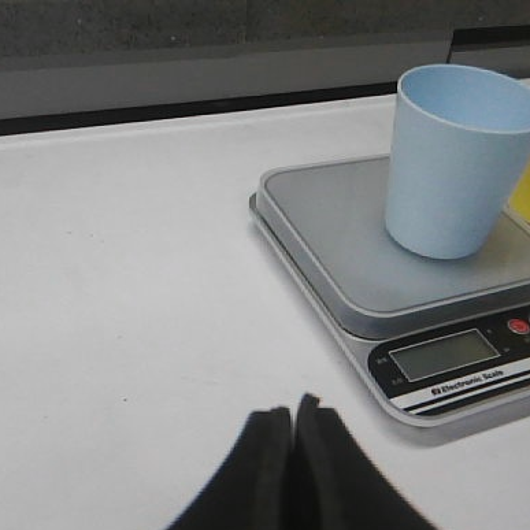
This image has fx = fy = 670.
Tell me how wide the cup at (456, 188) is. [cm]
6.6 centimeters
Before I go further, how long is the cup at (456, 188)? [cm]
10.0 centimeters
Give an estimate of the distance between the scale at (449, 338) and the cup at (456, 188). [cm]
7.7 centimeters
